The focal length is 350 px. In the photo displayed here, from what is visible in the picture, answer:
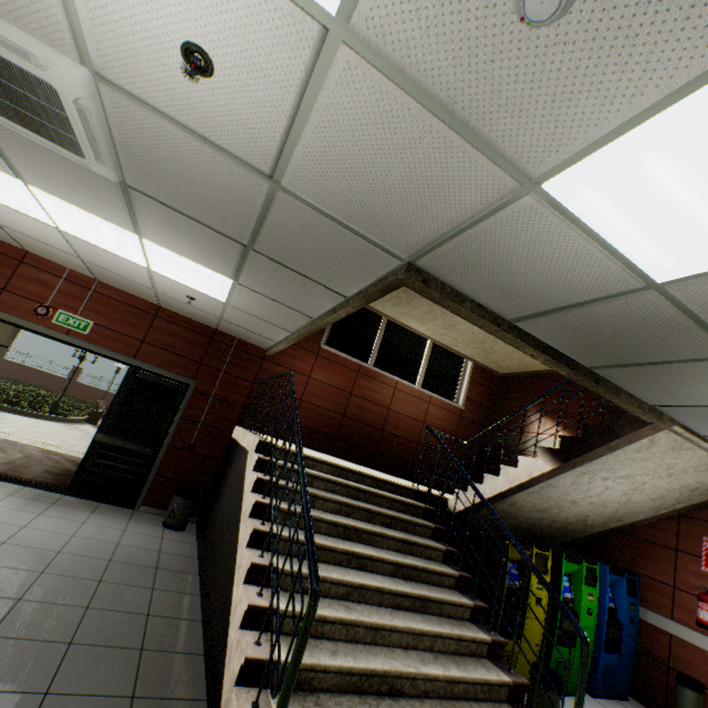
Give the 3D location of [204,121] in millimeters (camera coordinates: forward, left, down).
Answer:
(1842, 780, -1212)

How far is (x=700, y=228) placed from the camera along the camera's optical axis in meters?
1.52

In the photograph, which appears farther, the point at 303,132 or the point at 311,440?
the point at 311,440

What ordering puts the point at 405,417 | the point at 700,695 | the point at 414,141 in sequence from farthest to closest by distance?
the point at 405,417
the point at 700,695
the point at 414,141

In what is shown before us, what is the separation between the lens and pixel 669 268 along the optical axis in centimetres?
179

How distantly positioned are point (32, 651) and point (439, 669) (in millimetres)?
3030

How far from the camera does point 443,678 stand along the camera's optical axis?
2857 mm

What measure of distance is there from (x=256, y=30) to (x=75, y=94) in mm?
1252

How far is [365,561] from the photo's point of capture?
3639 millimetres

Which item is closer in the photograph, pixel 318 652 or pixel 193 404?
pixel 318 652

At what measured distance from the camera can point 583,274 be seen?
2033mm

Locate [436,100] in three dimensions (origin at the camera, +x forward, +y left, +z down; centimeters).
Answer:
(136, -32, -98)

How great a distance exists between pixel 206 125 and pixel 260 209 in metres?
0.63

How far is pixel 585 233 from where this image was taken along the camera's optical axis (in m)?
1.77

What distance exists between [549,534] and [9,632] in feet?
22.8

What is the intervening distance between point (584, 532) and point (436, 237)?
6367mm

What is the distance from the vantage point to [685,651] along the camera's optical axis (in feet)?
15.5

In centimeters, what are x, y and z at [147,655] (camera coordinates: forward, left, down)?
(278, 162, 236)

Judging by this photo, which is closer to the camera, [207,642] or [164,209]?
[164,209]

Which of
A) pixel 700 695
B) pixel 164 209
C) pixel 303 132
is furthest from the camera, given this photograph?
pixel 700 695

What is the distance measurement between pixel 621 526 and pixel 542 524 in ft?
4.06

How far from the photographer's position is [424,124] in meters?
1.47

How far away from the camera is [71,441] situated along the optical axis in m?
11.8
